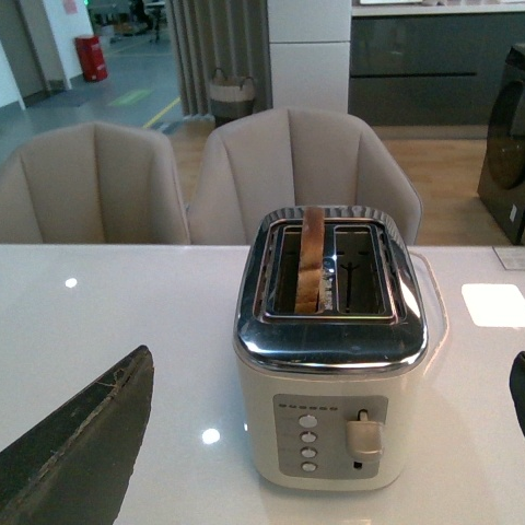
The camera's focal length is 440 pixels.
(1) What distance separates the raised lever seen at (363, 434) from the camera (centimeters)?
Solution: Maybe 32.8 centimeters.
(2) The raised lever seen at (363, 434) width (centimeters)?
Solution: Something like 2.5 centimeters.
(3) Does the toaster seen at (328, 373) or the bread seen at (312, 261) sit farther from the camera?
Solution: The farther one is the bread.
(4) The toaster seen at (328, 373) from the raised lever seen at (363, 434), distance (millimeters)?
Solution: Around 64 millimeters, point to point.
